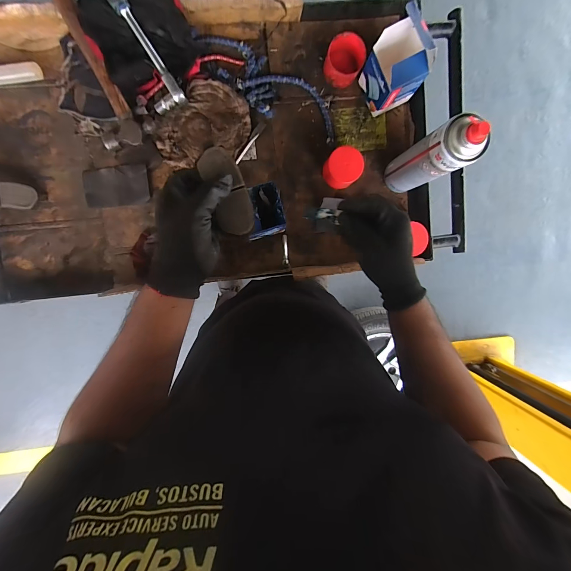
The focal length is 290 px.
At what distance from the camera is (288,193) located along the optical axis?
570mm

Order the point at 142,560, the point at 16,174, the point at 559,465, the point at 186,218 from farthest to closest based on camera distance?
the point at 559,465
the point at 16,174
the point at 186,218
the point at 142,560

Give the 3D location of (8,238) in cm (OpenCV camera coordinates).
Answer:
(-50.3, -8.6, 53.3)

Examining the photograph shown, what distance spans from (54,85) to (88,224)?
25.3 centimetres

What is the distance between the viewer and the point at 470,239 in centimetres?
176.2

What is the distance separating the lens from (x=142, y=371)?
32.8 centimetres

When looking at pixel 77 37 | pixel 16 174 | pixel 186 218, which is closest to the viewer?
pixel 186 218

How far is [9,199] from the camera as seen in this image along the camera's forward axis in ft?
1.67

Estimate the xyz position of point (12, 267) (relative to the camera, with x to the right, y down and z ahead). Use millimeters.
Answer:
(-497, -34, 534)

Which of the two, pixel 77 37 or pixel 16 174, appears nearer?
pixel 77 37

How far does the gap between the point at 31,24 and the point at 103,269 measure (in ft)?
1.39

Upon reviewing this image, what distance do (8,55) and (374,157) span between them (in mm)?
687

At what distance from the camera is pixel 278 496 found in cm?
38.0

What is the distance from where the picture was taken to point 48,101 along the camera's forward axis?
53.2 centimetres

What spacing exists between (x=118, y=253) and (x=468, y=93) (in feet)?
6.61

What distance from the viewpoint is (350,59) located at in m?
0.53

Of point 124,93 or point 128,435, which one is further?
point 124,93

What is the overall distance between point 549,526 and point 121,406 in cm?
37.1

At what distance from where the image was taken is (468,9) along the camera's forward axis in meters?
1.51

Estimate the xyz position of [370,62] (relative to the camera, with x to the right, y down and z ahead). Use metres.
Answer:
(0.143, -0.377, 0.496)

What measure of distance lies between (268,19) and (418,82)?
28.6 centimetres

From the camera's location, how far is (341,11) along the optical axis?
20.79 inches
